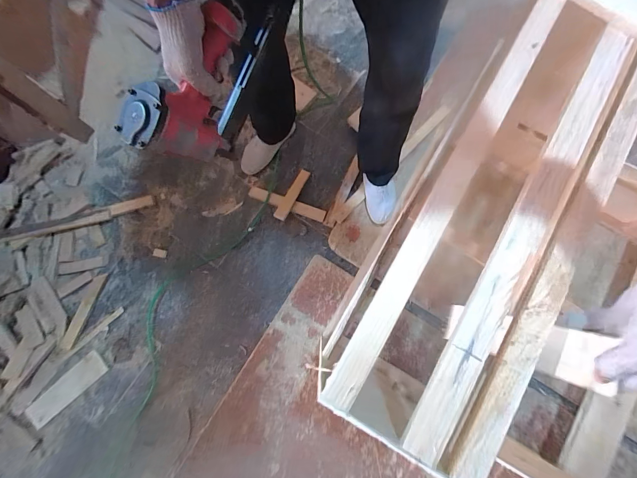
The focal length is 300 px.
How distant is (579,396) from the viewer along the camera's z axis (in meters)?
0.871

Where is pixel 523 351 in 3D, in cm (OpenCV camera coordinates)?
(25.0, 13.8, 36.9)

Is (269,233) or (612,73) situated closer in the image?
(612,73)

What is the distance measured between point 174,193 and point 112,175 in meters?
0.202

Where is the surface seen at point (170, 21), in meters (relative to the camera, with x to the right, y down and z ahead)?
(-0.198, -0.292, 0.406)

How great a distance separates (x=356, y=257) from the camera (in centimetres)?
99.0

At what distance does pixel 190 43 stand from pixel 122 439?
107.6 centimetres

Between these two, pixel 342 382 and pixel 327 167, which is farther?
pixel 327 167

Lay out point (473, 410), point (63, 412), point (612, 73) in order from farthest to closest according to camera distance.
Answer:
point (63, 412), point (612, 73), point (473, 410)

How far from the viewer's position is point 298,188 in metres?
1.034

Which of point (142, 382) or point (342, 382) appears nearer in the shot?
point (342, 382)

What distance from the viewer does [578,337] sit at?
38.2 centimetres

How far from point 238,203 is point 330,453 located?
2.699ft

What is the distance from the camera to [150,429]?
35.74 inches

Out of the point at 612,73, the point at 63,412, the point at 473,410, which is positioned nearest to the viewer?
the point at 473,410

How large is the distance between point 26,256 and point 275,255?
74.4cm

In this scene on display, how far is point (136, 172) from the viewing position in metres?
1.013

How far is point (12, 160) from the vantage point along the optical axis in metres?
0.891

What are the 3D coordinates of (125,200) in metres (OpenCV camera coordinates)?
(-0.637, -0.127, 0.995)

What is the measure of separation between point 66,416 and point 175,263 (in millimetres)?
545

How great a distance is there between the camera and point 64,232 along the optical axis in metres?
0.951

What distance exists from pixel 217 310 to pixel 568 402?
3.561ft

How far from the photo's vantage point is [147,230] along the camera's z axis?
3.252ft
